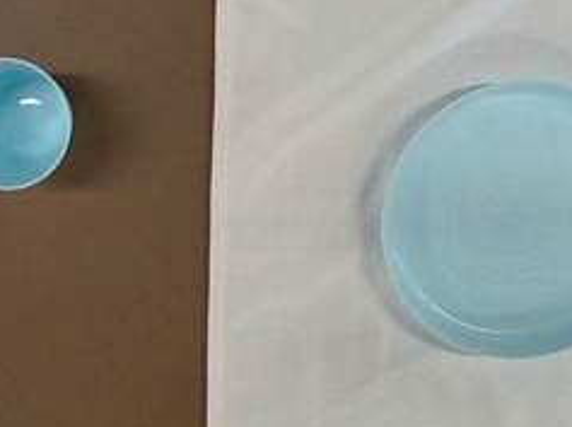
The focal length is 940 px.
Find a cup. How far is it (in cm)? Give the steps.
Position in the image: (8, 124)
Edges: (7, 59), (7, 189)
Size in the image = 189 - 59 = 130 px
Physical size ≈ 8.3 cm
Distance = focal length · physical size / size in the image = 940 · 8.3 / 130 = 60.0 cm
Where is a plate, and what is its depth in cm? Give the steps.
Position in the image: (520, 218)
Edges: (521, 83), (521, 358)
Size in the image = 358 - 83 = 275 px
Physical size ≈ 18.4 cm
Distance = focal length · physical size / size in the image = 940 · 18.4 / 275 = 62.9 cm
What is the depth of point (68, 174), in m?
0.631
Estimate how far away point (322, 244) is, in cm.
63.1
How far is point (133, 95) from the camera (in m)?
0.620
